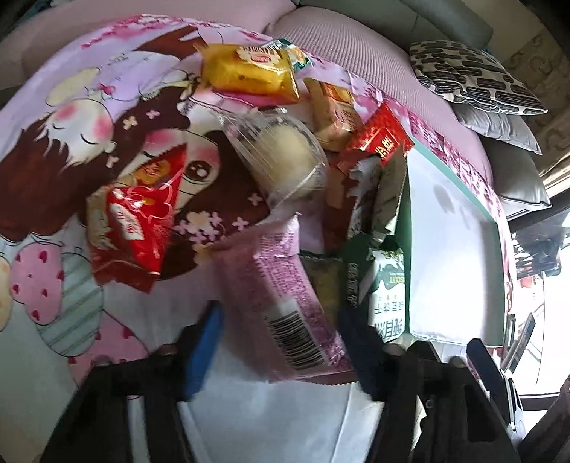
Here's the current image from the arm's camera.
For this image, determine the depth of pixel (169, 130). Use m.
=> About 0.16 m.
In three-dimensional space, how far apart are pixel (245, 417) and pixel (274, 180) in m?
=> Somewhere around 0.16 m.
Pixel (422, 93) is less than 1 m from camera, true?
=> yes
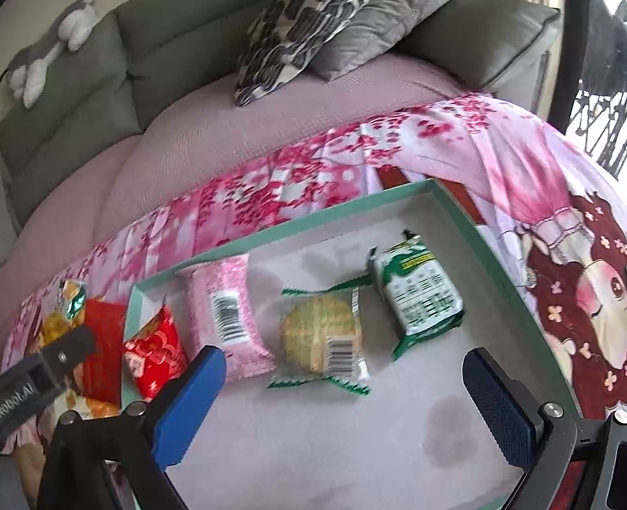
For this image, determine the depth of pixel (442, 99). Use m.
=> About 0.38 m.
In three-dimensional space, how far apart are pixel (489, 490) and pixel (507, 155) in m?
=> Somewhere around 0.32 m.
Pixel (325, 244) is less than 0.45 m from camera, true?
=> yes
